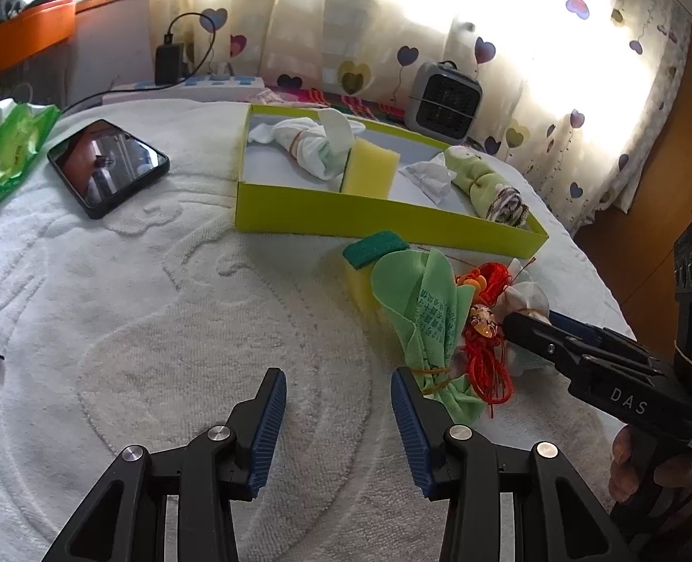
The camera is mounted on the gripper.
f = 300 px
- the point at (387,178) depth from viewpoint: 19.7 centimeters.
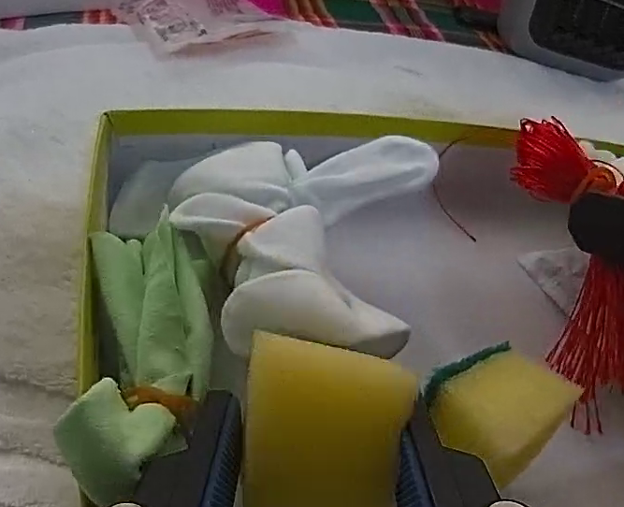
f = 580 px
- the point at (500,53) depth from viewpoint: 35.8 centimeters.
